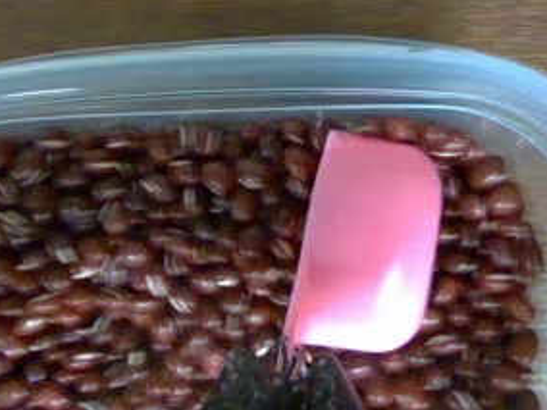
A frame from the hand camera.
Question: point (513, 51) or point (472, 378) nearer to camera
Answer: Point (472, 378).

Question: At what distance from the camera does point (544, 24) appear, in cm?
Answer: 17.1 cm.

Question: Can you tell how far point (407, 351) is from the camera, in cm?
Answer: 14.2 cm.

